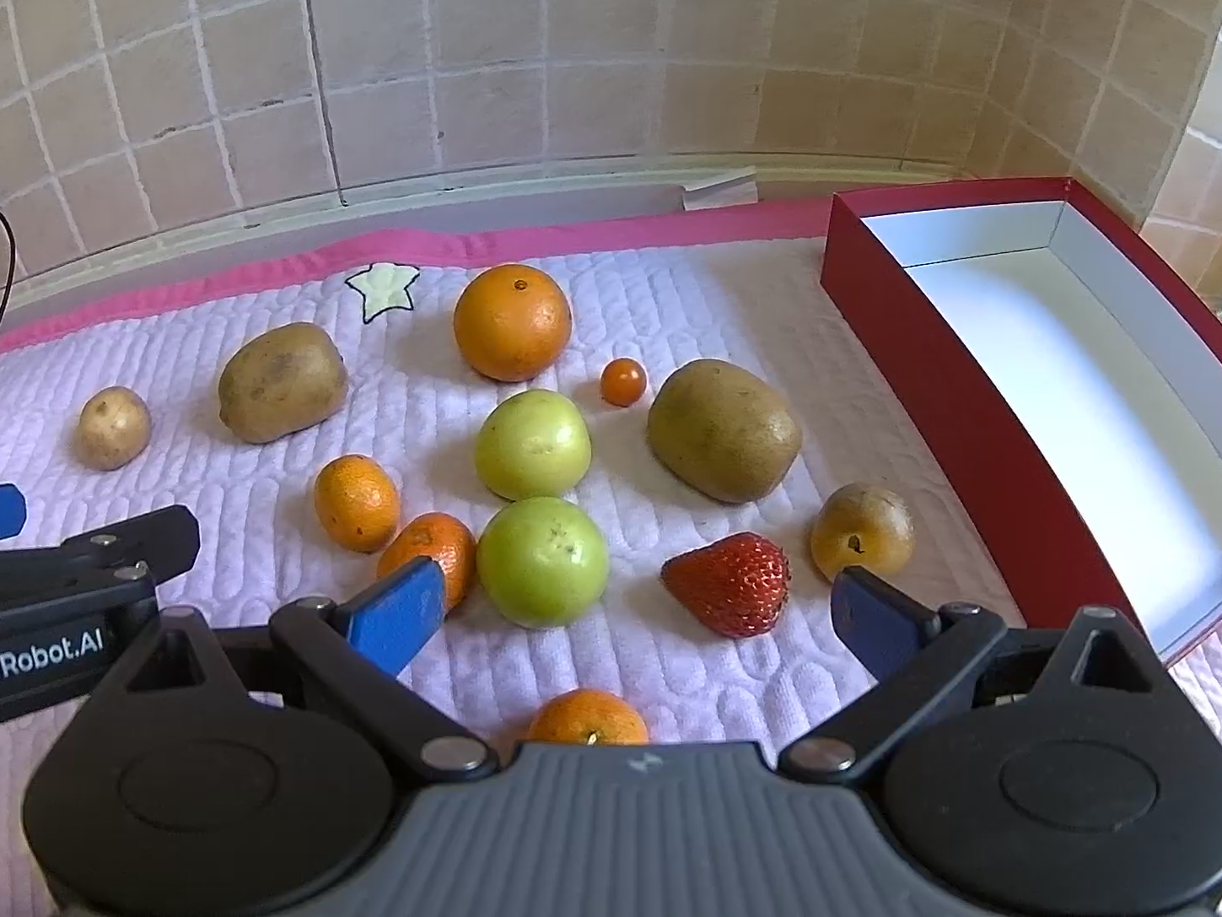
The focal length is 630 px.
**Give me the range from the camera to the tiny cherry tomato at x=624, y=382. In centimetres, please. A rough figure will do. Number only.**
30

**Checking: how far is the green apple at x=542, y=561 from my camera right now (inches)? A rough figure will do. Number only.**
8

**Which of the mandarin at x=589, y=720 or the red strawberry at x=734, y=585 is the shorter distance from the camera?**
mandarin

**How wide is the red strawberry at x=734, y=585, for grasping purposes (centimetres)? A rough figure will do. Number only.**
4

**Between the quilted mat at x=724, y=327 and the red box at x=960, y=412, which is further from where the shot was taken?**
quilted mat

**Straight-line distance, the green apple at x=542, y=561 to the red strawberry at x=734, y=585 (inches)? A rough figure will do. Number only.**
3

